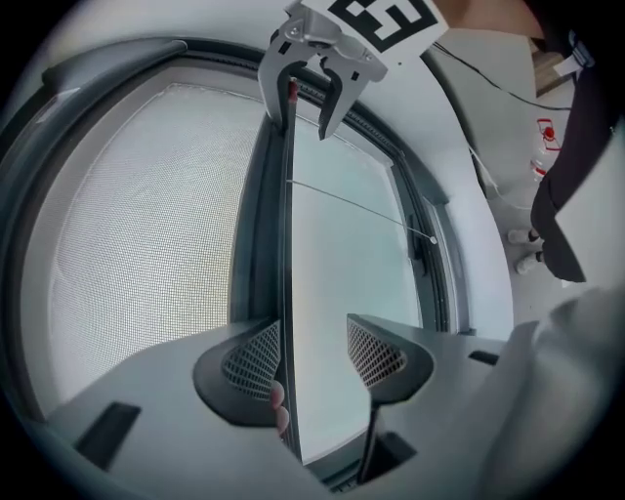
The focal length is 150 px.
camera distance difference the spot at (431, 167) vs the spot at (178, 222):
428 millimeters
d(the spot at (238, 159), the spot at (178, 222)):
144 millimeters
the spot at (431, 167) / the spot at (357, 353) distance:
900 millimeters
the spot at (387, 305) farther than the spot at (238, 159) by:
77 millimeters
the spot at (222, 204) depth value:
187 millimeters
